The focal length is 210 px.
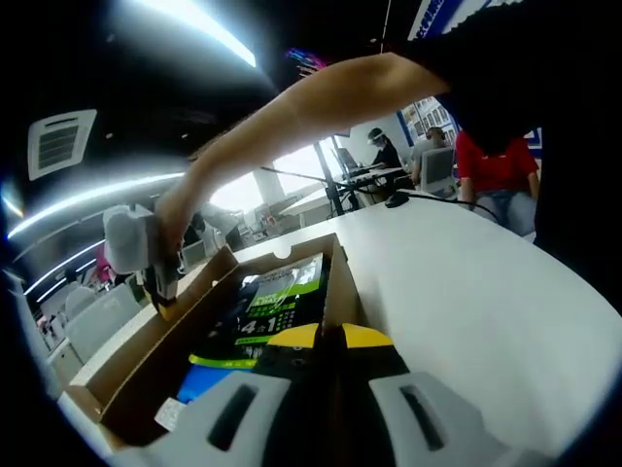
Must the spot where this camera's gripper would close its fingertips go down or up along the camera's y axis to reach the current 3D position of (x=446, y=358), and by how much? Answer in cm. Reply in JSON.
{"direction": "down", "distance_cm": 5.7}

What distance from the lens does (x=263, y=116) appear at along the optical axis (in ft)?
0.627

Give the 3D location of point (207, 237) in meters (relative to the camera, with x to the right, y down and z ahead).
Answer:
(-1.613, 0.033, 2.572)

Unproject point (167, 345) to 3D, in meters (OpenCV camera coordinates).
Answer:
(-0.155, 0.110, 0.140)

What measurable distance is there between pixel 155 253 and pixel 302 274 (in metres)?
0.188

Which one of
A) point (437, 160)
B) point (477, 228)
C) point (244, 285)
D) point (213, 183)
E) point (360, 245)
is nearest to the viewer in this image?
point (213, 183)

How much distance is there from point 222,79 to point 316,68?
87.96 inches

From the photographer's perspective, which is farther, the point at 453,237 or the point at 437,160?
the point at 437,160

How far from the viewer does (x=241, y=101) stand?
276.5 centimetres

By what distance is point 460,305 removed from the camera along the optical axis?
18.2 centimetres

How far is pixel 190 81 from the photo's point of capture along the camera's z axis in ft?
5.426

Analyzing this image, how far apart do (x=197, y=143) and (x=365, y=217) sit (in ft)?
12.806

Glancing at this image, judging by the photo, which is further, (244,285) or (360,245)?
(360,245)

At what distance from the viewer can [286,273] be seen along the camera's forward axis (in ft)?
0.826

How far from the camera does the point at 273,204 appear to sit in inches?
167.63

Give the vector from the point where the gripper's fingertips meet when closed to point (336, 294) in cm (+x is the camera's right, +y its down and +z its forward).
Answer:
(1.4, -0.3, 3.9)

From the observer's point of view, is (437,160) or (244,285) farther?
(437,160)

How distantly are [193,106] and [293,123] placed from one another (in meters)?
3.251

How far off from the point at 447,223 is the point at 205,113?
3.584 m

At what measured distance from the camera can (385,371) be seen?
67mm

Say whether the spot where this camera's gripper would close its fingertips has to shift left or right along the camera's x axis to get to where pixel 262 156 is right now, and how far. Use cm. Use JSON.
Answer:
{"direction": "left", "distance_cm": 6.4}

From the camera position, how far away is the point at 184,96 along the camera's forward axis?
1.838 metres

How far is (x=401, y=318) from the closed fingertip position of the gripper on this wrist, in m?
0.132

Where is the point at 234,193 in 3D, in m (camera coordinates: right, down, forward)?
(-2.050, -0.985, 4.434)

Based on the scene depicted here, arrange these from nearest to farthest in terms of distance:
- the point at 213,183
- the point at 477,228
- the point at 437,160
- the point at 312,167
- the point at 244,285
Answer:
the point at 213,183 < the point at 244,285 < the point at 477,228 < the point at 437,160 < the point at 312,167

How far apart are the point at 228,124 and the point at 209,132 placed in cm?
40.8

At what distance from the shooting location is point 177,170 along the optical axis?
11.204ft
